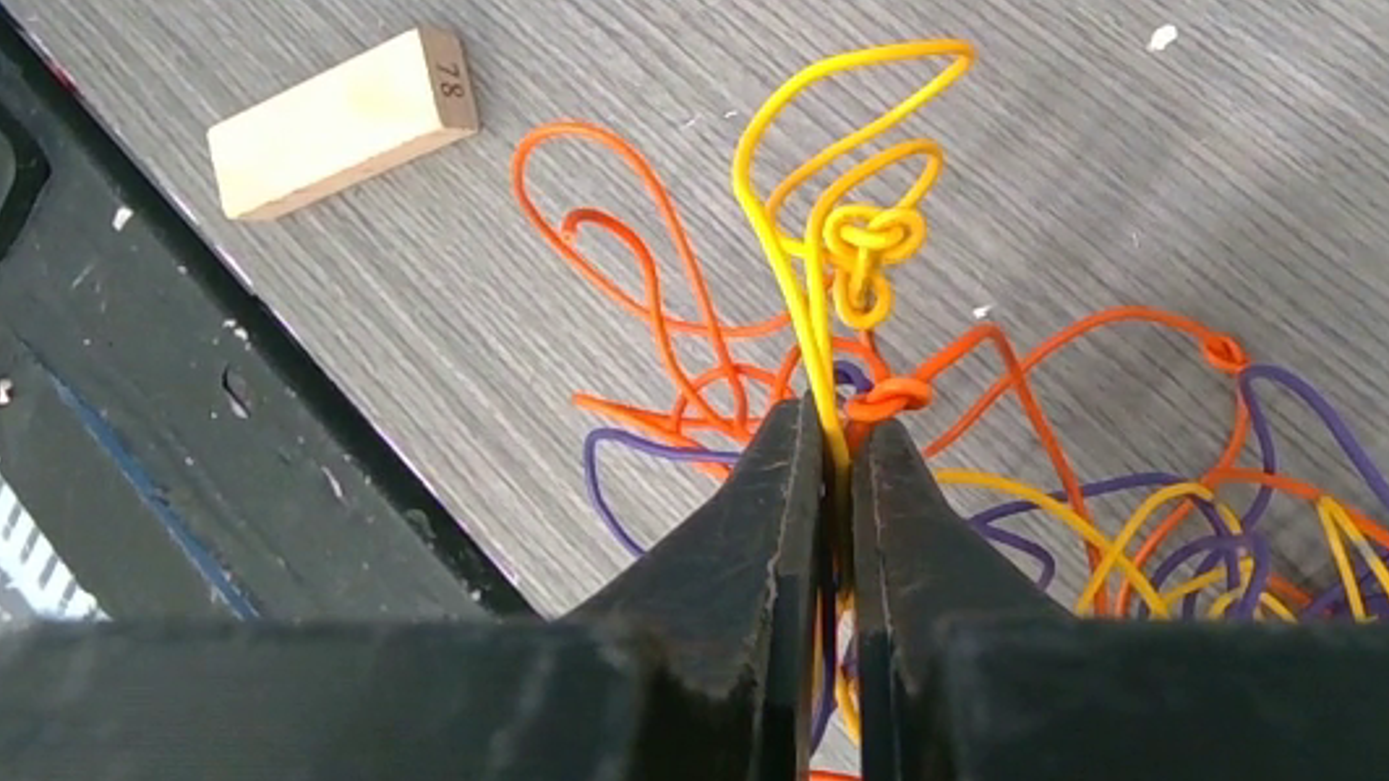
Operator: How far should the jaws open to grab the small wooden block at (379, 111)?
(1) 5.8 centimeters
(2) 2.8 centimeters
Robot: 2
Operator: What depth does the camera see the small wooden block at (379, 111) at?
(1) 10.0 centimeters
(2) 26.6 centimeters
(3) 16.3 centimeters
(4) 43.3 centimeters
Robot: 2
